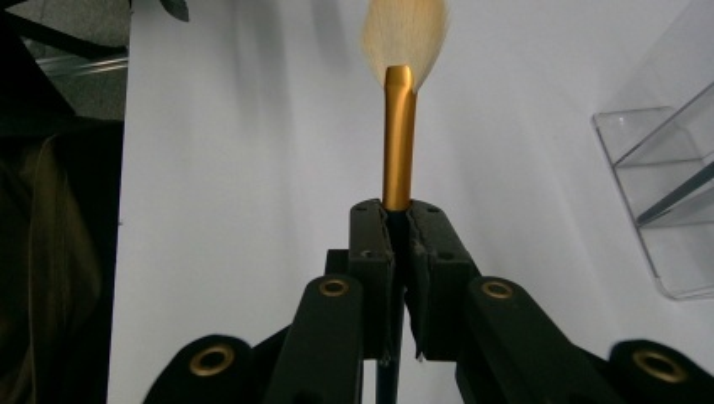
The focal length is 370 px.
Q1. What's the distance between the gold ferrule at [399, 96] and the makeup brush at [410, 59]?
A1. 9 mm

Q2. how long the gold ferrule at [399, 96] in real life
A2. 36 mm

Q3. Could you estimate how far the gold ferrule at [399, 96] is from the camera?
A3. 89 mm

